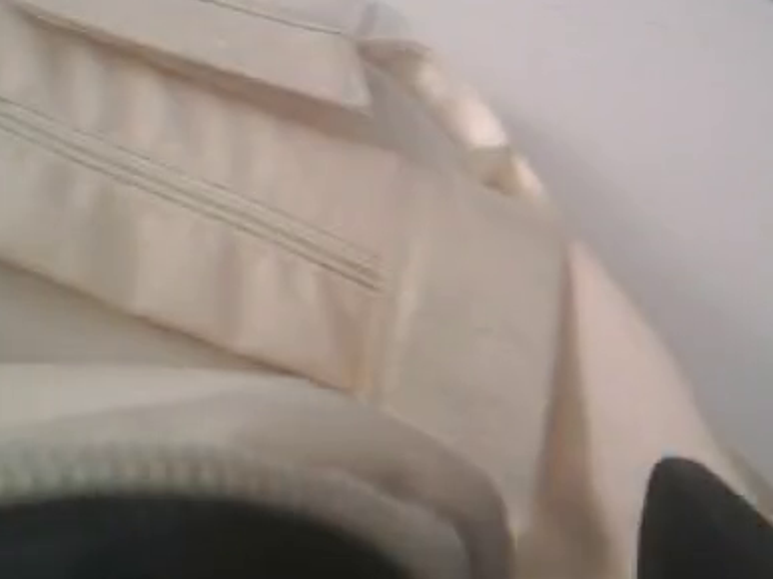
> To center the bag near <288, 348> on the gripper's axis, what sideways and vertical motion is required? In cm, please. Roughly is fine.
Left by 3cm; down by 4cm
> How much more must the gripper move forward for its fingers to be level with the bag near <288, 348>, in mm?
Around 124mm
